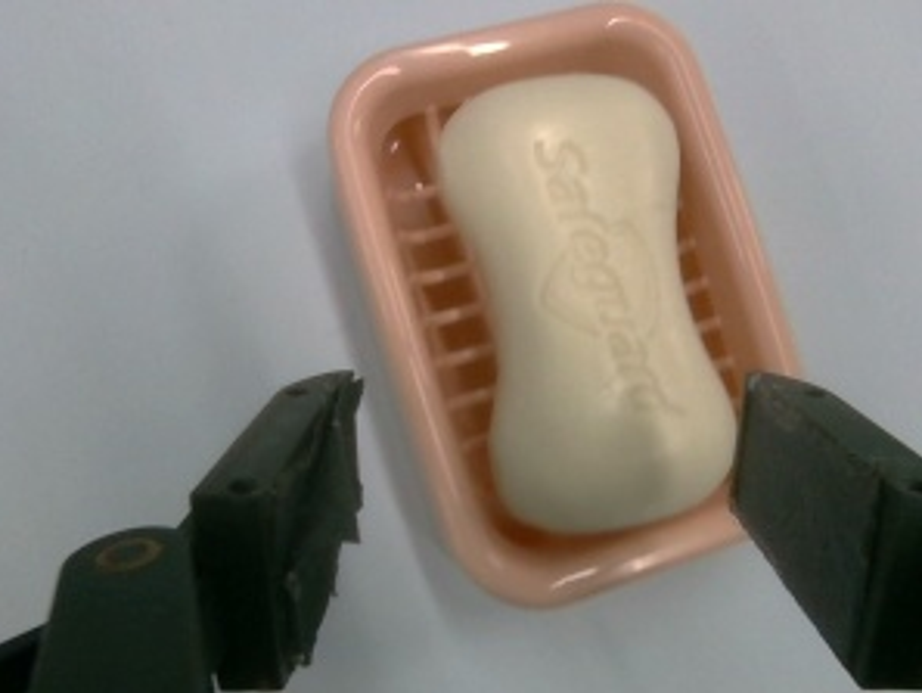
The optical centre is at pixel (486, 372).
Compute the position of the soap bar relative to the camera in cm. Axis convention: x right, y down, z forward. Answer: [1.9, -1.5, 13.2]
